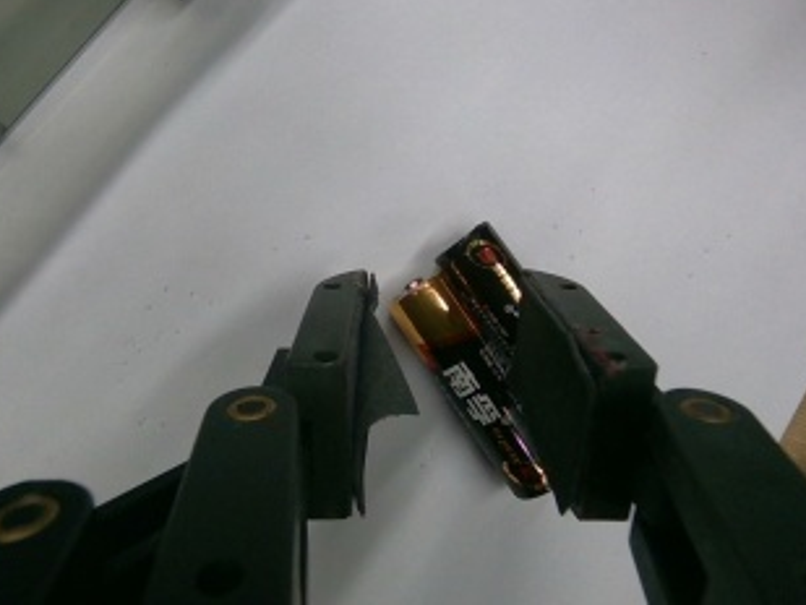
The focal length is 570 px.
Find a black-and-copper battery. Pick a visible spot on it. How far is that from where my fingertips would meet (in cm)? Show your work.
Where the fingertips would meet: at (437, 330), depth ≈ 11.4 cm
Black-and-copper battery: at (431, 319), depth ≈ 11.4 cm
Forward = object depth - fingertip depth = 11.4 - 11.4 = 0.0 cm
Right of the fingertips ≈ -0.1 cm
Down from the fingertips ≈ -0.2 cm
Total distance = √(forward² + right² + down²) = √(0.0² + (-0.1)² + (-0.2)²) = 0.2 cm
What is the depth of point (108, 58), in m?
0.118
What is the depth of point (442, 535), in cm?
12.1
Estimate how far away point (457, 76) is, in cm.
13.1
